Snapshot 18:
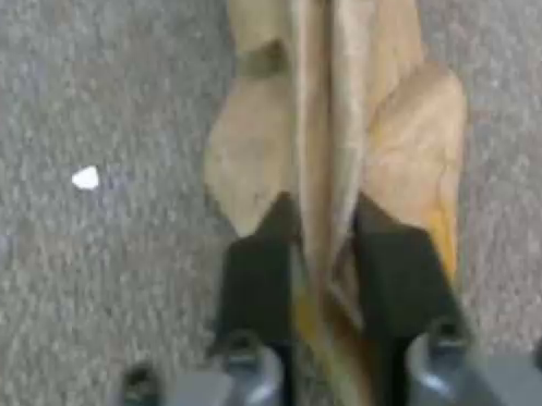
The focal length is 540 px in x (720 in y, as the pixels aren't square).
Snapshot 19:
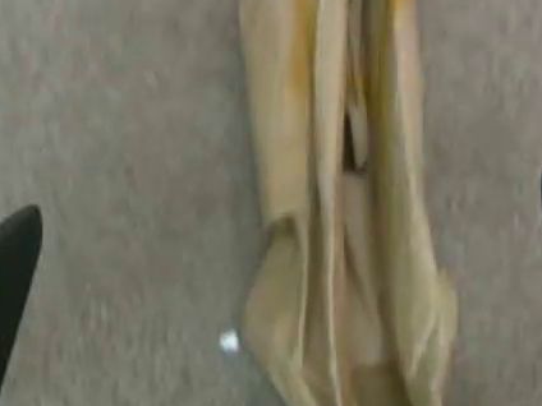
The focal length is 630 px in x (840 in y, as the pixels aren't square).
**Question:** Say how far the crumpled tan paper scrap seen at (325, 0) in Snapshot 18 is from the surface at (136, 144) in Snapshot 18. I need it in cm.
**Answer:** 6.1 centimetres

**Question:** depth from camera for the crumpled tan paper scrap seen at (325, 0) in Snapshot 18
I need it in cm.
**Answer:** 12.8 centimetres

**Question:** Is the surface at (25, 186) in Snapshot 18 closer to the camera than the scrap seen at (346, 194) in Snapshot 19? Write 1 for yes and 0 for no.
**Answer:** 1

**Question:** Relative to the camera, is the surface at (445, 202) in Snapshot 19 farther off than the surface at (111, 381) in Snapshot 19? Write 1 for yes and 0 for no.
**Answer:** 1

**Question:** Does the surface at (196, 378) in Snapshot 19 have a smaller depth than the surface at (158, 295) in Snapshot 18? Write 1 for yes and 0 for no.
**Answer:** 0

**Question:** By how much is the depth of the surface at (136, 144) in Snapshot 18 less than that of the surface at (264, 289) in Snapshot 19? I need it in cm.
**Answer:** 6.9 centimetres

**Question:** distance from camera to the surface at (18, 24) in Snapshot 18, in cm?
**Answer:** 15.0 centimetres

